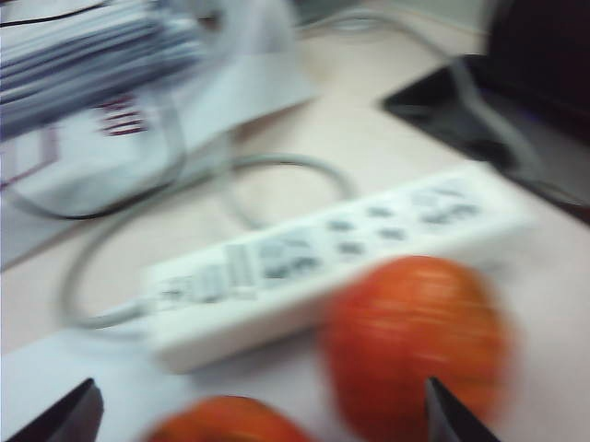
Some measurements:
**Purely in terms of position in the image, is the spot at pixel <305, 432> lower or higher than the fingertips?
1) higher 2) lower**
2)

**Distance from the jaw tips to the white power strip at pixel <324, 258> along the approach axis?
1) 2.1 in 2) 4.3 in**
2)

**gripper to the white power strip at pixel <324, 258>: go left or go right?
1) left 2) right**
2)

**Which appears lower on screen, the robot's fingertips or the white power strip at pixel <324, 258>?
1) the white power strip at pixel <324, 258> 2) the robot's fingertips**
2)

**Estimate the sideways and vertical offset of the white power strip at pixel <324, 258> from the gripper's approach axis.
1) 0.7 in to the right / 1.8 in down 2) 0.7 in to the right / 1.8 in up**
1)

